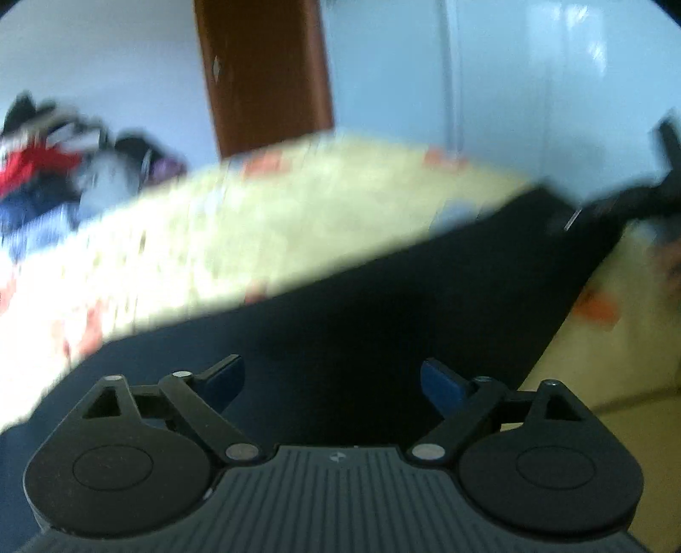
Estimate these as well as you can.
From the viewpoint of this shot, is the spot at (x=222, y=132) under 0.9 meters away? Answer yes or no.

No.

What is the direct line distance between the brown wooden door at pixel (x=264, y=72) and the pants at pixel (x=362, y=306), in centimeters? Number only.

261

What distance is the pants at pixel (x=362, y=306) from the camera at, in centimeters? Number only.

23

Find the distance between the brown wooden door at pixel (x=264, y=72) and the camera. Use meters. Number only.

2.09

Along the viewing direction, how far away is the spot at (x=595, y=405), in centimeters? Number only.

14

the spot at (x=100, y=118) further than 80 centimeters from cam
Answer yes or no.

Yes.

